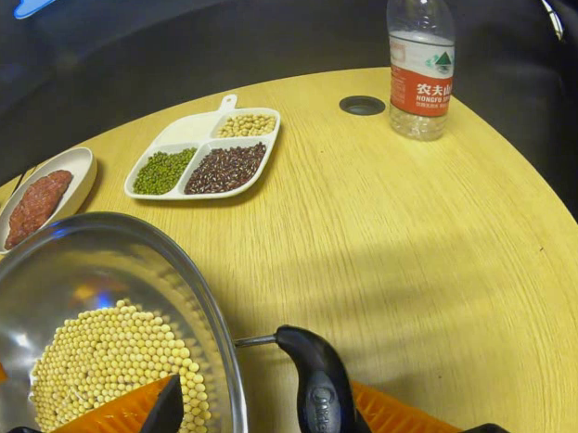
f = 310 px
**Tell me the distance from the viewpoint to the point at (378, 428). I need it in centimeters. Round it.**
about 8 cm

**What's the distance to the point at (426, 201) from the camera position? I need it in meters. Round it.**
about 0.22 m

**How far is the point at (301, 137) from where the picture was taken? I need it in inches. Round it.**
about 12 in

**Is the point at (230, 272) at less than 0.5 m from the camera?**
yes

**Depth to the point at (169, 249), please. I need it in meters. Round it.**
about 0.14 m

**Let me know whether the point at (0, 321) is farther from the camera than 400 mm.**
no

